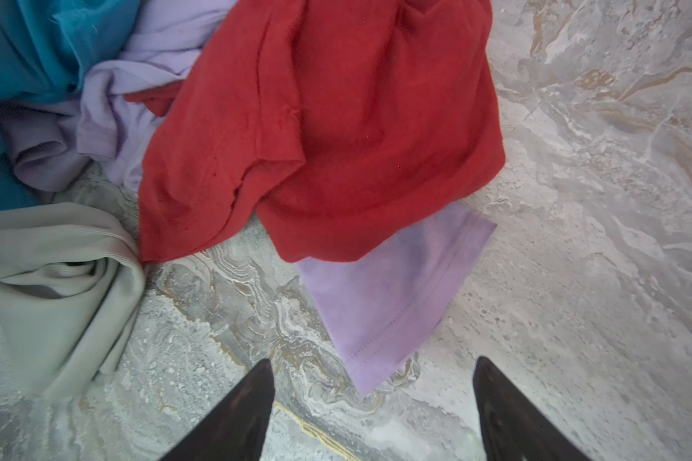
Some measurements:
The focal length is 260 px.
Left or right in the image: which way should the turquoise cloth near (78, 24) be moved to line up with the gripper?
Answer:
Right
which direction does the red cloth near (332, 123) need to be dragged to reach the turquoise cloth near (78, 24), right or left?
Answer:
Left
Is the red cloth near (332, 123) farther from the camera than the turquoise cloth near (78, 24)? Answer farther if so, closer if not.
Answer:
Closer
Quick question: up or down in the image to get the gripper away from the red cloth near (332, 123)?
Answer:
Down
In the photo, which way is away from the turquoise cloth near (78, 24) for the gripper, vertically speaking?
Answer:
Down
